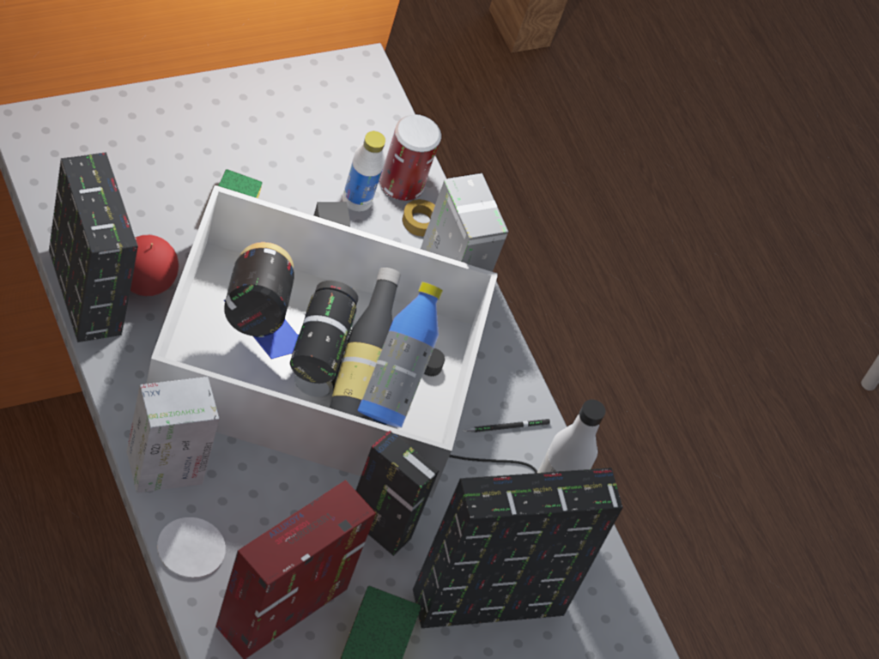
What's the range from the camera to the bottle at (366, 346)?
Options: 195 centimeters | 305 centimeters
305 centimeters
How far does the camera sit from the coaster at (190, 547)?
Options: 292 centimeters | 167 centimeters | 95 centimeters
292 centimeters
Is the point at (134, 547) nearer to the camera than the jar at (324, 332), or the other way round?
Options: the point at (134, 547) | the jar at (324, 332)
the jar at (324, 332)
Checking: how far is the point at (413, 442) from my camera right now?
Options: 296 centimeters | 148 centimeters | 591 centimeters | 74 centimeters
296 centimeters
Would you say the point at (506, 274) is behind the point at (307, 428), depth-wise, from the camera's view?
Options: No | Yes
Yes
